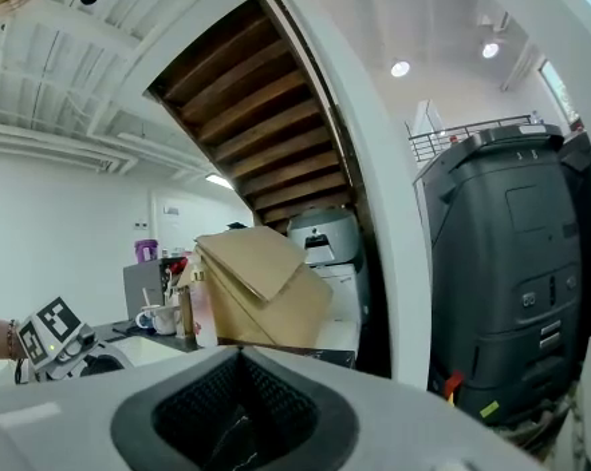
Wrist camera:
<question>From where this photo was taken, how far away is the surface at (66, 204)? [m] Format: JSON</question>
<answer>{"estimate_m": 1.42}</answer>
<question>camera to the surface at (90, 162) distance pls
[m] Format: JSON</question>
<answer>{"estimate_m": 1.65}</answer>
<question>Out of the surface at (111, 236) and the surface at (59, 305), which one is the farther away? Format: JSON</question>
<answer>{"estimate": "surface at (111, 236)"}</answer>
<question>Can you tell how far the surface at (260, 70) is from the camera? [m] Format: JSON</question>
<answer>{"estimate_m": 1.36}</answer>
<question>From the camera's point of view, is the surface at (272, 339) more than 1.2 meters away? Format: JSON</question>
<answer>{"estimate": false}</answer>
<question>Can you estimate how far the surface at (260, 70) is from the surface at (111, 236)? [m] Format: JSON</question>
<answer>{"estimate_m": 2.51}</answer>
